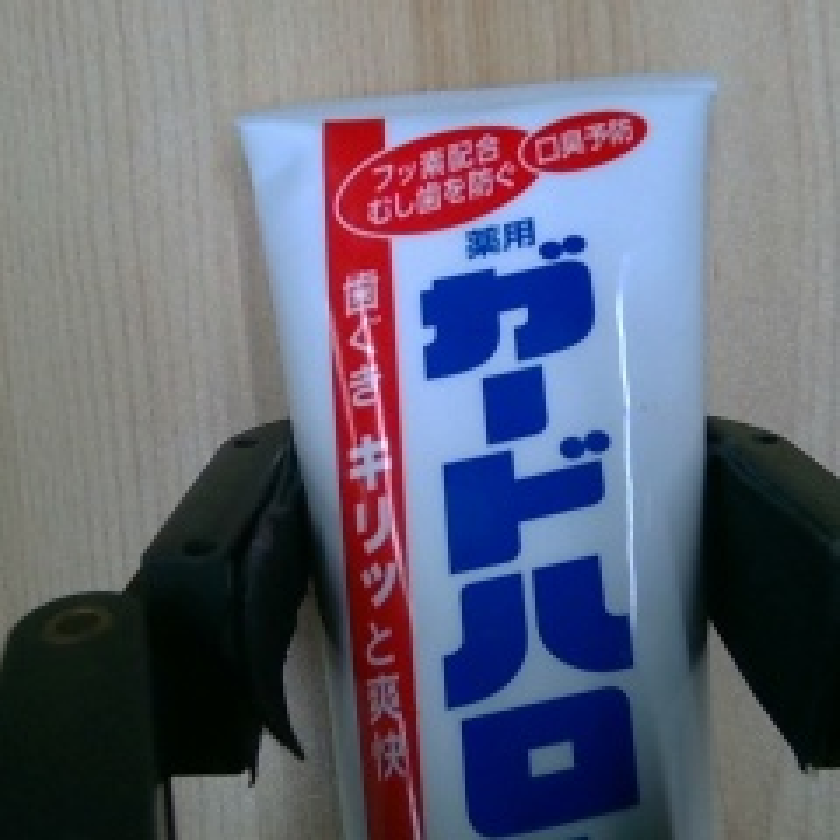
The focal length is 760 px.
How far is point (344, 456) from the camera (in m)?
0.076
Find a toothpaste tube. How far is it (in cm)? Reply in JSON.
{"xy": [481, 218], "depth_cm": 8.7}
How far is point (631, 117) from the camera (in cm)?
8.8
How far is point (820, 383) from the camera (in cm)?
10.9
